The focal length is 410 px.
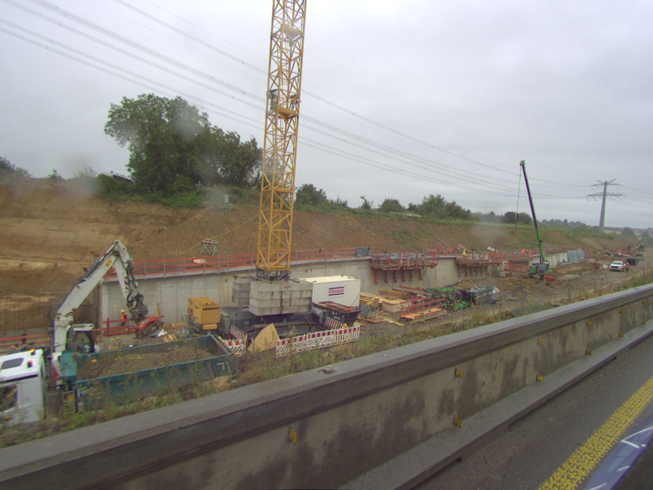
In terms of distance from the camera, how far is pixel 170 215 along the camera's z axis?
4917 centimetres

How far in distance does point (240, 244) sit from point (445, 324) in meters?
22.3

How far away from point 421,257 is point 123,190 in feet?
137

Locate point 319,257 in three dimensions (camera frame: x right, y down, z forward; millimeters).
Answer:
(-746, 1244, 43507)

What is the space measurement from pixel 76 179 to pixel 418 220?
54652 millimetres

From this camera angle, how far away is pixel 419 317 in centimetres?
3260

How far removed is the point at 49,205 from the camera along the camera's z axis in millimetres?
48523

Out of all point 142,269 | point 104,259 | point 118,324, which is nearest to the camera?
point 104,259

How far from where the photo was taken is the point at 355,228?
5867cm

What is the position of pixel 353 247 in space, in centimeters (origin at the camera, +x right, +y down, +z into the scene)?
(314, 27, 4694)

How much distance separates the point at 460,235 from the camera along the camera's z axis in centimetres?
7817

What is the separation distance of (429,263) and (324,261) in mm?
16224

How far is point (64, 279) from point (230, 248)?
1670 cm

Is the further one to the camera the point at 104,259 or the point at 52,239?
the point at 52,239

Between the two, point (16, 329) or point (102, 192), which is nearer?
point (16, 329)

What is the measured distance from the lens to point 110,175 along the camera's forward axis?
2253 inches

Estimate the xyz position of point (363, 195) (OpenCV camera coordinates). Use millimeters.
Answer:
(7265, -9206, 78942)

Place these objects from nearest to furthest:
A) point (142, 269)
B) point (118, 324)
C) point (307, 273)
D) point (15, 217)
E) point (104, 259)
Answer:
1. point (104, 259)
2. point (118, 324)
3. point (142, 269)
4. point (307, 273)
5. point (15, 217)

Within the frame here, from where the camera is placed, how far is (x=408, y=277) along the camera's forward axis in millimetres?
54289

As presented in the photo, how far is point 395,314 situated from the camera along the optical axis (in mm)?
35269

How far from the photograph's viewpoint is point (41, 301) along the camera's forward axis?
113ft

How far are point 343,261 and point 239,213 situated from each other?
13668mm

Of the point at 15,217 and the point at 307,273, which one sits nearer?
the point at 307,273
